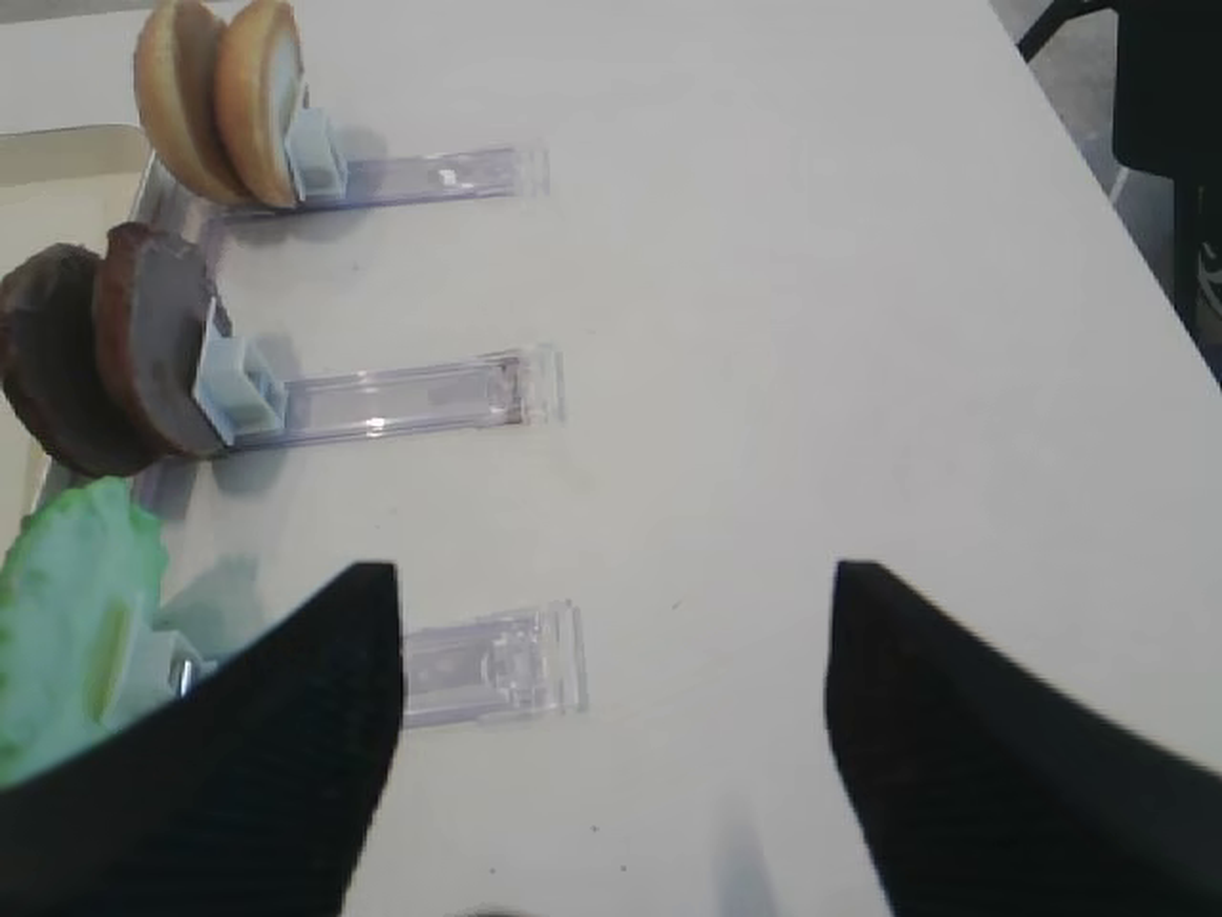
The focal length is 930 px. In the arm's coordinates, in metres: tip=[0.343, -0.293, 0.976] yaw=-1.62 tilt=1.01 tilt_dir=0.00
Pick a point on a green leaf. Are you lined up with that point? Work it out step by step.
Green leaf: at (77, 612)
Spot straight below the gripper: (658, 904)
Gap right in the image ≈ -0.163 m
Gap up in the image ≈ 0.065 m
Image right, in the arm's axes = (cos(yaw), sin(yaw)) = (cos(-1.62), sin(-1.62)) = (-0.049, -0.999)
Image up, in the arm's axes = (-sin(yaw), cos(yaw)) = (0.999, -0.049)
Move = gap right · image right + gap up · image up = -0.163 · (-0.049, -0.999) + 0.065 · (0.999, -0.049) = (0.073, 0.160) m
New position = tip + move = (0.343, -0.293) + (0.073, 0.160) = (0.416, -0.133) m
Distance to move = √(0.073² + 0.160²) = 0.176 m
Lined up (within 0.02 m)? 0.176 ≥ 0.02, so no
